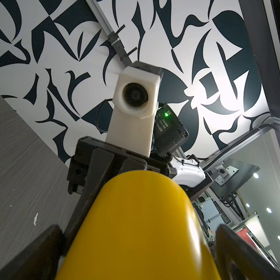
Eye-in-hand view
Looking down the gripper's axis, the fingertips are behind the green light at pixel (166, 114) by 0.161 meters.
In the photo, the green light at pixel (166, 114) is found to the right of the gripper.
